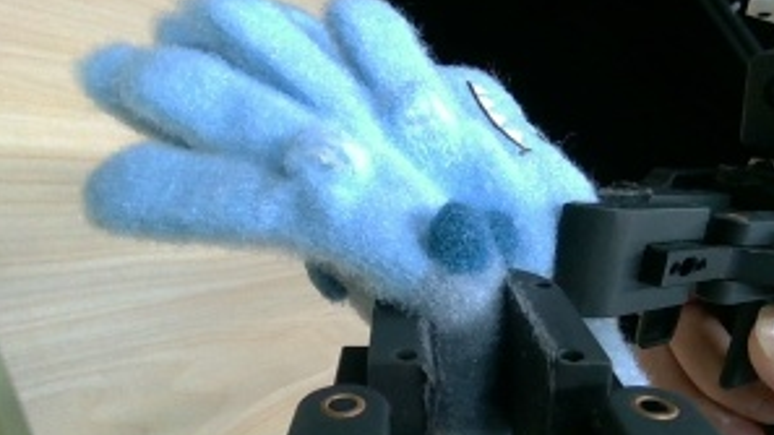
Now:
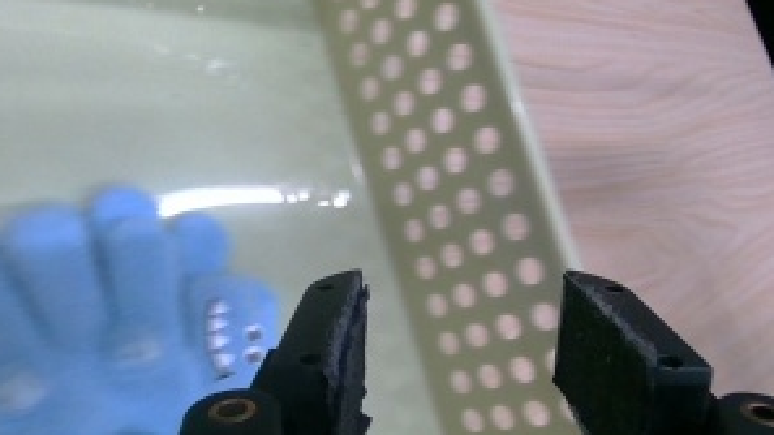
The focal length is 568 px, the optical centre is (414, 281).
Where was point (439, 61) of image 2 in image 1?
out of view
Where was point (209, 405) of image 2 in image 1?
on the gripper
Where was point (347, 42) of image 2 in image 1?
out of view
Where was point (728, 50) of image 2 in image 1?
hidden
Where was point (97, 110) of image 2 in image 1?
out of view
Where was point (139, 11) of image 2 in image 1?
out of view
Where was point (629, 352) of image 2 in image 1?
on the gripper
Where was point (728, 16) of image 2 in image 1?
hidden
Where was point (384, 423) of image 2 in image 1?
out of view
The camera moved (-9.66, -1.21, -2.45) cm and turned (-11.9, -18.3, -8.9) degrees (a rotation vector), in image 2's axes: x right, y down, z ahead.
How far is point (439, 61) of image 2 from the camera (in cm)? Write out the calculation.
Same point in image 1: out of view, so can't triangulate
Depth by eye ≈ 19.7 cm
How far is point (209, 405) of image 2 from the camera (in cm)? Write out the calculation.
Same point in image 1: it moves with the camera, so can't triangulate
Depth by eye ≈ 6.9 cm
